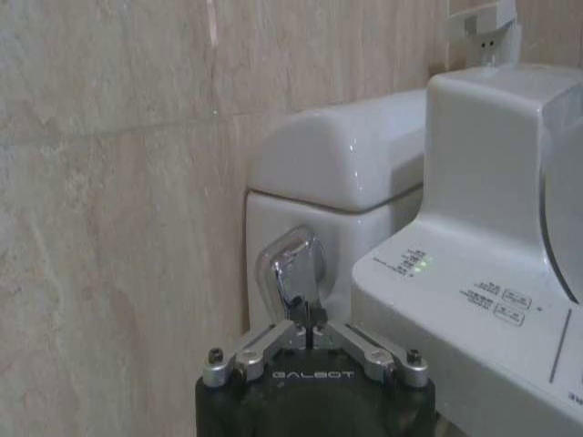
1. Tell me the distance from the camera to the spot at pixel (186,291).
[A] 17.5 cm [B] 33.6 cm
[B]
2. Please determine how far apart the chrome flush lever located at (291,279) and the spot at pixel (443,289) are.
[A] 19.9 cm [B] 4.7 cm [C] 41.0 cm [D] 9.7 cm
[D]
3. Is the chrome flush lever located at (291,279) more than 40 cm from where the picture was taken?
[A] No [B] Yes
[A]
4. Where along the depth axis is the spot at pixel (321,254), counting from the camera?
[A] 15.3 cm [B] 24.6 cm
[B]
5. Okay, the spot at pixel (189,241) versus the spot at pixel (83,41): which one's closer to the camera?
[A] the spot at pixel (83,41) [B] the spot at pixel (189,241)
[A]
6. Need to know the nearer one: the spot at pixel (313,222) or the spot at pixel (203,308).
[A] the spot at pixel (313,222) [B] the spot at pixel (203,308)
[A]
